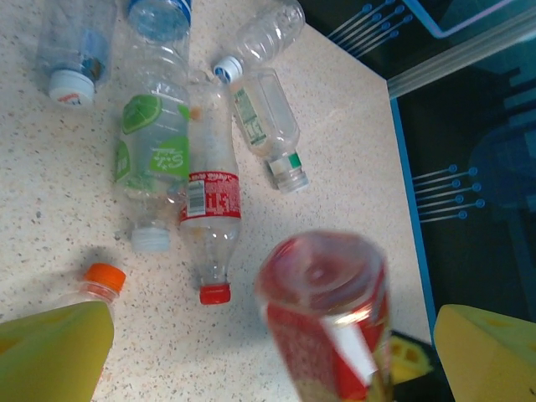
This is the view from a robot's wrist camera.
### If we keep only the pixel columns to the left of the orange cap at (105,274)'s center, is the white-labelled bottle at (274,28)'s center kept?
no

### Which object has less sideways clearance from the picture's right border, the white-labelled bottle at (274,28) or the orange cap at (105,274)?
the white-labelled bottle

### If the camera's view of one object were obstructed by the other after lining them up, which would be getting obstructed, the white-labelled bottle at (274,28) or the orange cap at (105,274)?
the white-labelled bottle

